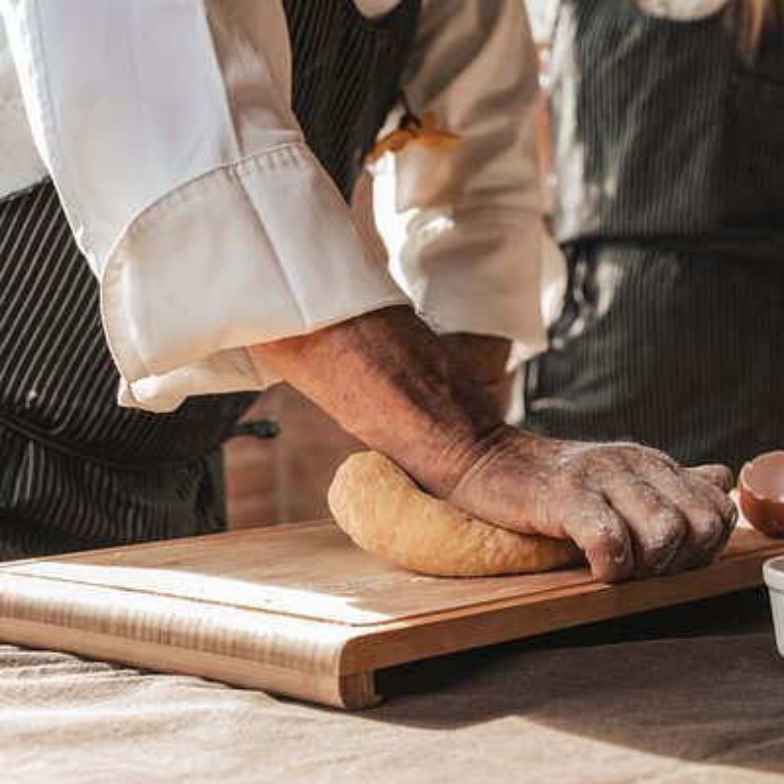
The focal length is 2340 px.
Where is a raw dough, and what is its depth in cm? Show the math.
Location: (431, 527)
Edge pixels: (329, 490), (570, 564)
Size in the image = sqrt((570 - 329)^2 + (564 - 490)^2) = 252 px
Physical size: about 13.5 cm
Distance = focal length * physical size / size in the image = 2340 * 13.5 / 252 = 125.4 cm
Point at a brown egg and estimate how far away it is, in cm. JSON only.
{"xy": [777, 494], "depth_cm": 137.4}
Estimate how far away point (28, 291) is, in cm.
145.9
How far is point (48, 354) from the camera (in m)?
1.476
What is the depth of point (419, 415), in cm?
125.6
